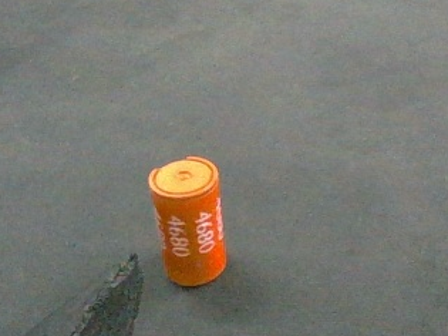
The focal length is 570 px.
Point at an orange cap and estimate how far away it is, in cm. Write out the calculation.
Pixel: (189, 221)
Opposite edges: (179, 159), (203, 284)
Span in the image = sqrt((203 - 179)^2 + (284 - 159)^2) = 127 px
Physical span: about 8.9 cm
Distance from the camera = focal length * physical span / span in the image = 570 * 8.9 / 127 = 39.9 cm
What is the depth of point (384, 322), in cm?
37.8
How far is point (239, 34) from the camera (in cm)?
85.5
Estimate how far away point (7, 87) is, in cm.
68.5
